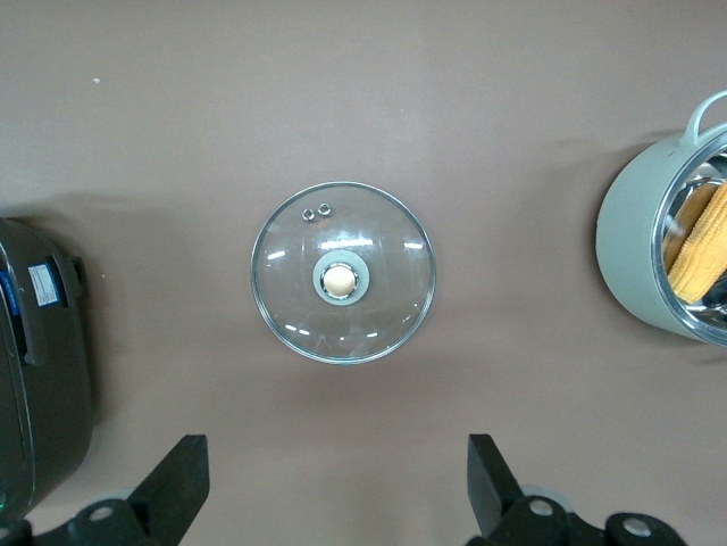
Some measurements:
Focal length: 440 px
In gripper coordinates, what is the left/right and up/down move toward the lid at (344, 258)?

Move 1.8 cm left and 5.2 cm up.

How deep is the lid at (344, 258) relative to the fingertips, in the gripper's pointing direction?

Estimated 38.4 cm.

